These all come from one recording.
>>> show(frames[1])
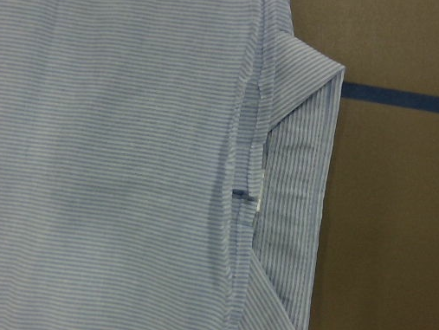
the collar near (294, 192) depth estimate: 23.4cm
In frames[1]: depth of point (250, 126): 23.6cm
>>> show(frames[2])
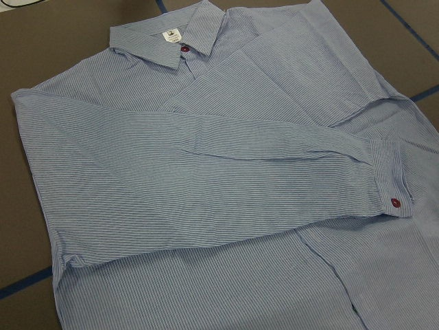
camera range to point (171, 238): 36.3cm
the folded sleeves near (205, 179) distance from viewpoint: 39.6cm
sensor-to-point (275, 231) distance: 38.0cm
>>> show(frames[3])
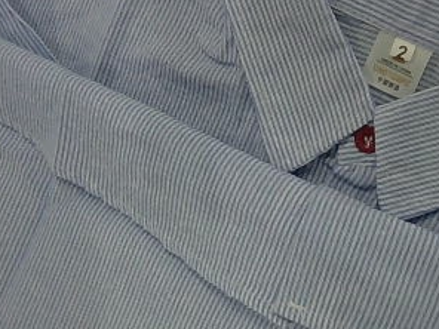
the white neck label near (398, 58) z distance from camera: 29.7cm
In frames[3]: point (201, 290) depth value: 33.5cm
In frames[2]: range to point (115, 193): 37.9cm
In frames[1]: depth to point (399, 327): 23.0cm
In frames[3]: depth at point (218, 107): 32.8cm
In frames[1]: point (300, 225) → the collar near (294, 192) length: 1.9cm
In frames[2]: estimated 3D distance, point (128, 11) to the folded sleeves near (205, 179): 31.7cm
